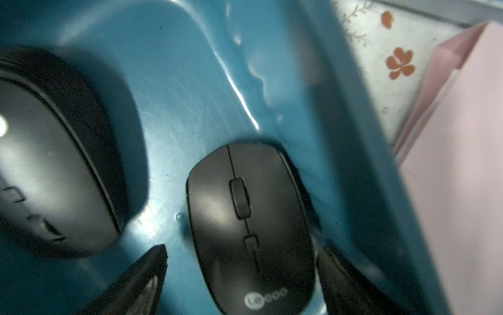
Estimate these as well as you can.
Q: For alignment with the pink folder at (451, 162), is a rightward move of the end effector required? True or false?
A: true
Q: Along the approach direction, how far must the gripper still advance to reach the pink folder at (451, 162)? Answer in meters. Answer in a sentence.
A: Looking down the gripper's axis, the fingertips are behind the pink folder at (451, 162) by 0.02 m.
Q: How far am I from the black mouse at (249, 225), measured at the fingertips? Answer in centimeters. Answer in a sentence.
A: From the end effector fingertips to the black mouse at (249, 225) it is 2 cm.
